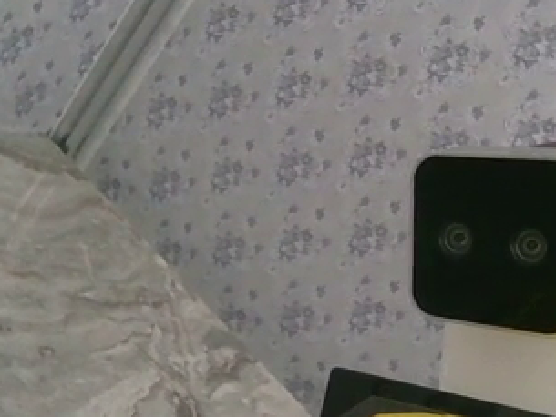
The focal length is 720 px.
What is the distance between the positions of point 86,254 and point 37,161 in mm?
147

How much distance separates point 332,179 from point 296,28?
17.0 centimetres

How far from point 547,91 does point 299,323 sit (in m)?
0.368

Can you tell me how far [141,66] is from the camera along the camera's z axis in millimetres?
886

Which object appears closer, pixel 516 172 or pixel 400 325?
pixel 516 172

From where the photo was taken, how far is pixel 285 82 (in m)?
0.812

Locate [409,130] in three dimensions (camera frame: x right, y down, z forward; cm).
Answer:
(13.8, -8.2, 75.3)

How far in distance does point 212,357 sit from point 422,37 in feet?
1.280

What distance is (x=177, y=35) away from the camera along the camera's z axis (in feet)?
2.849

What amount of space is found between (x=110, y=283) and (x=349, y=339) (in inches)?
10.58

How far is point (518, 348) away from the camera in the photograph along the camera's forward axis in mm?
173

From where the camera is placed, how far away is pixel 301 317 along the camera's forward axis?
0.821m

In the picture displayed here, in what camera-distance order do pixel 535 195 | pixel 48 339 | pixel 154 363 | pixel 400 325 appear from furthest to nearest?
pixel 400 325 > pixel 154 363 > pixel 48 339 > pixel 535 195

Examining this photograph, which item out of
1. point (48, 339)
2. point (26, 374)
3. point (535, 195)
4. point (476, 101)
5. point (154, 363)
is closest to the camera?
point (535, 195)

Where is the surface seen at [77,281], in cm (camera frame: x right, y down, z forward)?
(-18.8, 6.9, 68.4)

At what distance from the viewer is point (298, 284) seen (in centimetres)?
82.1

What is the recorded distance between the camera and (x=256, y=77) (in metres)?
0.827

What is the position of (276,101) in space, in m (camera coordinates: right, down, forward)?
(-0.001, -0.120, 0.819)

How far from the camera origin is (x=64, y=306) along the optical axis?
64.3 centimetres

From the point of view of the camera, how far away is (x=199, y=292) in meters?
0.880

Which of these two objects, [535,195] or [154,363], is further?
[154,363]

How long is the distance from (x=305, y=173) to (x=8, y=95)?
33.5cm
